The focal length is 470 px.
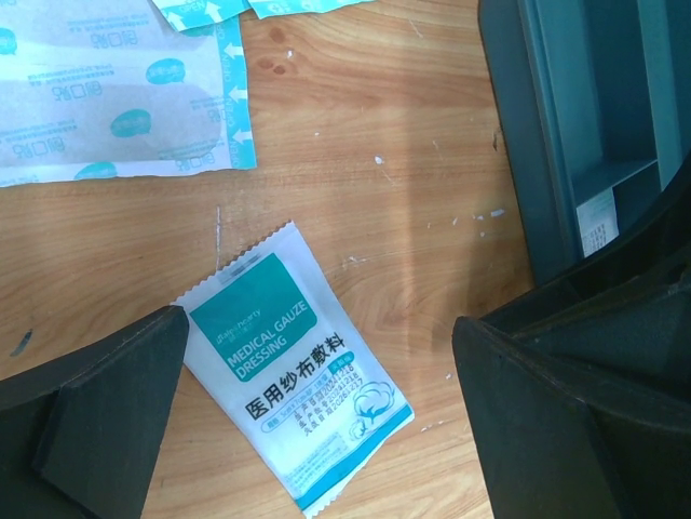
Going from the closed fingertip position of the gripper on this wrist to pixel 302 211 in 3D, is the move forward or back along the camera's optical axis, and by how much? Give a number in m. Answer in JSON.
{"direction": "forward", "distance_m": 0.021}

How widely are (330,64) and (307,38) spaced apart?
0.012 m

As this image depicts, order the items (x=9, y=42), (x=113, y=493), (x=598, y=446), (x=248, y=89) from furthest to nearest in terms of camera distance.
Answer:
(x=248, y=89)
(x=9, y=42)
(x=113, y=493)
(x=598, y=446)

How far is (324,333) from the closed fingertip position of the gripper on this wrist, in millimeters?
29

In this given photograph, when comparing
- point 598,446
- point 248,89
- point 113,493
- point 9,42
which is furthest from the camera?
point 248,89

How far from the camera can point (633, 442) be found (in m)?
0.065

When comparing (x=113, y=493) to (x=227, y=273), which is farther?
(x=227, y=273)

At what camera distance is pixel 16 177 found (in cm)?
12.2

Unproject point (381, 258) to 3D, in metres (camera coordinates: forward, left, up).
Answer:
(0.190, -0.014, 0.000)

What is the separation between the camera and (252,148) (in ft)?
0.512

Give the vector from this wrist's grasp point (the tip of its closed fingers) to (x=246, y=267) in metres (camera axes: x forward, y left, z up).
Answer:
(0.011, 0.025, 0.017)

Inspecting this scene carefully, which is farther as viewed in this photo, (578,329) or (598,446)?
(578,329)

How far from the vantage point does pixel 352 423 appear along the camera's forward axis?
7.31 inches

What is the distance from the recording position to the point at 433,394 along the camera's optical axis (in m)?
0.211

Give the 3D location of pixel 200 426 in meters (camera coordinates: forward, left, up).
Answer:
(0.157, 0.050, -0.058)

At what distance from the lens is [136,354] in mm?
108

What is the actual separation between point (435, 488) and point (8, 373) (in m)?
0.181

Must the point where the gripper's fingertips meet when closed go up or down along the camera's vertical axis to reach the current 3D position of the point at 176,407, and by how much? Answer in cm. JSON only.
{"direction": "down", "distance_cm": 2.9}

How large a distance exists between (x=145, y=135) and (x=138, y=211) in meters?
0.023

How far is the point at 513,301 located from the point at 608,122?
0.380ft

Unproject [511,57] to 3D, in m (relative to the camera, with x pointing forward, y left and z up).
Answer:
(0.194, -0.067, 0.082)

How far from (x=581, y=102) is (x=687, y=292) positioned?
0.139 metres

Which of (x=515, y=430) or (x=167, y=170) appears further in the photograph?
(x=167, y=170)

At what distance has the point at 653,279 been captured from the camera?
147mm

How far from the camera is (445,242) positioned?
206mm

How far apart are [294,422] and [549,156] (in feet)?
0.485

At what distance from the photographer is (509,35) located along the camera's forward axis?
0.192 metres
